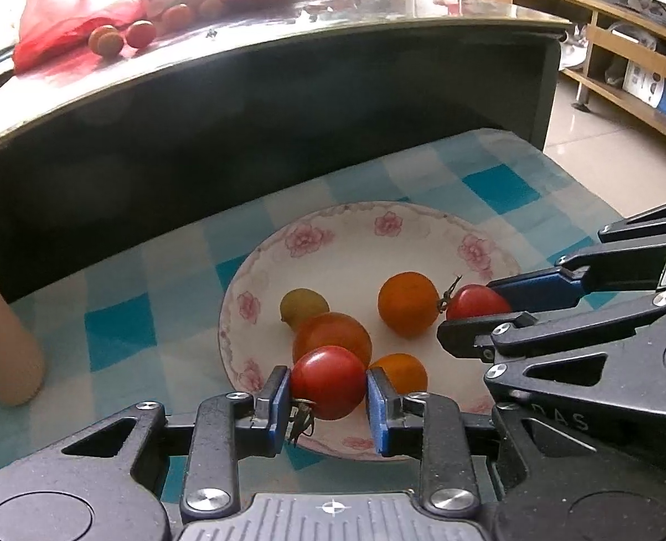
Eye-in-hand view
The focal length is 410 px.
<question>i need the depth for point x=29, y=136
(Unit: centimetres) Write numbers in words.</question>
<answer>Twenty-one centimetres</answer>
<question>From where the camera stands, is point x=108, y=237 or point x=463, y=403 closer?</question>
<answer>Point x=463, y=403</answer>
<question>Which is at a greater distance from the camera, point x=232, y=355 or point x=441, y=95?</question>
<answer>Point x=441, y=95</answer>
